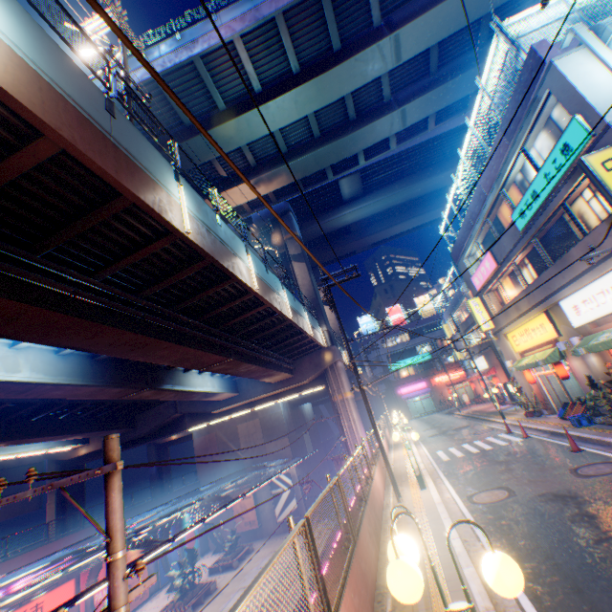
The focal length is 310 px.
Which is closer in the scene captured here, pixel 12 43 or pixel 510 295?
pixel 12 43

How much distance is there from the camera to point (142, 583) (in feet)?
13.4

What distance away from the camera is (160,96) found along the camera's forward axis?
1955cm

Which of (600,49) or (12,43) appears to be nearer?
(12,43)

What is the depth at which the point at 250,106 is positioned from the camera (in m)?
20.4

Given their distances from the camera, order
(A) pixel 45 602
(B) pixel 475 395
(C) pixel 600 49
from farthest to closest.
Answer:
(B) pixel 475 395 > (A) pixel 45 602 > (C) pixel 600 49

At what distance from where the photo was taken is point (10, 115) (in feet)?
17.6

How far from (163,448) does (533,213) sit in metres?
50.8

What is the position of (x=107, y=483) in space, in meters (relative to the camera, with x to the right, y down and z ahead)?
(-2.57, 2.30, 3.97)

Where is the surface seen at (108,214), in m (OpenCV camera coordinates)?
(-4.84, -2.24, 7.50)

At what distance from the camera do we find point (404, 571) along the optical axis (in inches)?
92.8

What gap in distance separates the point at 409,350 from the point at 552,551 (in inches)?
2088

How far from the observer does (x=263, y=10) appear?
17.4 m

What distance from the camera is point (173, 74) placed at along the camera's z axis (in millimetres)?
18719

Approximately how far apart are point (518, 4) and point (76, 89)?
27990mm

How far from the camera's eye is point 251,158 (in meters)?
25.1

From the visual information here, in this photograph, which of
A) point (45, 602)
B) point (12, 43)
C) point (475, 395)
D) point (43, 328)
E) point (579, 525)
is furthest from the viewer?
point (475, 395)

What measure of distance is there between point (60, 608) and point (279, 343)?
61.7ft

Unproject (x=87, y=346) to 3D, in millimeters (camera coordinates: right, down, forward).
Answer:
(-7514, 1398, 10523)

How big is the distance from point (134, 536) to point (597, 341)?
22421 mm

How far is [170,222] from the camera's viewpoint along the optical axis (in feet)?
27.5

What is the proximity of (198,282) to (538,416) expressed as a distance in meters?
21.5

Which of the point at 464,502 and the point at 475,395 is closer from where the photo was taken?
the point at 464,502
